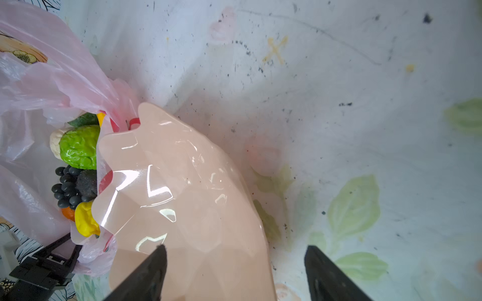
How far are the fingers' ends from the peach-pink scalloped dish at pixel [182, 182], in meters? No need to be exact.
0.11
Along the gripper's pointing direction, how far is the fingertip plane from the orange at pixel [68, 212], in meters? No need to be exact.
0.21
From the wrist camera, does the orange at pixel [68, 212] show up left or right of the gripper?
left
